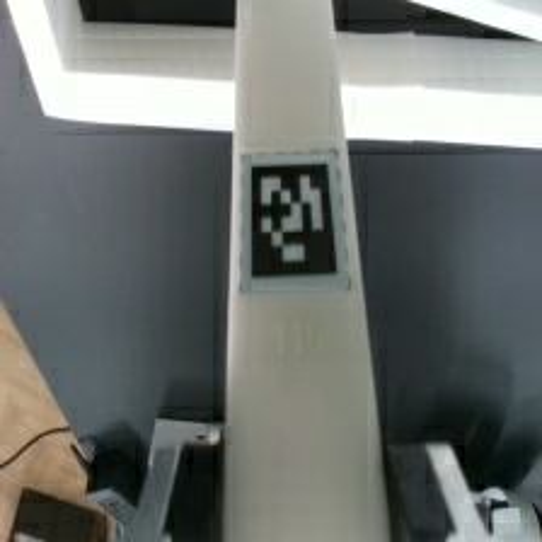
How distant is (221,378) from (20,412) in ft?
8.481

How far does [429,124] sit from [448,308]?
0.157 meters

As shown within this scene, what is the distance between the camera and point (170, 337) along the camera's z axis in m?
0.398

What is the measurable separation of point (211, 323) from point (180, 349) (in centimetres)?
4.9

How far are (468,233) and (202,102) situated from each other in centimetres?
21.3

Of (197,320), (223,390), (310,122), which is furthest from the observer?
(223,390)

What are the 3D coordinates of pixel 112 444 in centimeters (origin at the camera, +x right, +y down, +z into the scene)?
(-22.2, 13.6, 52.5)

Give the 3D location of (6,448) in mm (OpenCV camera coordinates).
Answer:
(-1670, 637, 2371)

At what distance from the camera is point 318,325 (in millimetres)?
81

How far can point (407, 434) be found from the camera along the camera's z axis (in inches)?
17.87

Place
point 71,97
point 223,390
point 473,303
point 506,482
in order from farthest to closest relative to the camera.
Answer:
1. point 506,482
2. point 223,390
3. point 473,303
4. point 71,97

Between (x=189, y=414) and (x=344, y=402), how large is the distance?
1.382 ft

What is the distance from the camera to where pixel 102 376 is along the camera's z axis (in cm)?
44.3

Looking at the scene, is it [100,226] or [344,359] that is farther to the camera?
[100,226]

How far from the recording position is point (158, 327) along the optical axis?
39.2cm

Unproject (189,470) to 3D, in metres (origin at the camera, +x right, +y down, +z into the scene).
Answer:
(-0.017, 0.023, 0.078)

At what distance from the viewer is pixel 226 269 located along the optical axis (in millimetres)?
343

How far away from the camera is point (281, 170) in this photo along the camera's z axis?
0.304 ft

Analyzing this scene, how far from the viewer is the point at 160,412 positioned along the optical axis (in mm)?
473

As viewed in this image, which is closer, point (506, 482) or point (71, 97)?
point (71, 97)

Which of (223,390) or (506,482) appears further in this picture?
(506,482)

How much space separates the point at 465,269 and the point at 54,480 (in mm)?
3234

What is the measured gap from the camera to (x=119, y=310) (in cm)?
38.3
